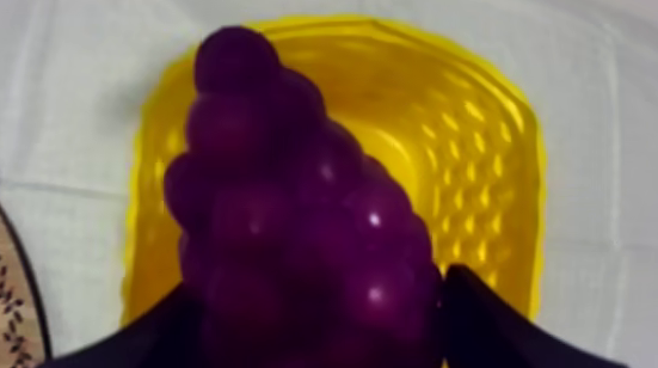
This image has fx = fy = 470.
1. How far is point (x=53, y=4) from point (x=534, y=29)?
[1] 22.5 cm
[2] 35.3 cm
[2]
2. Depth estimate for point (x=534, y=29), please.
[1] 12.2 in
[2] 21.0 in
[1]
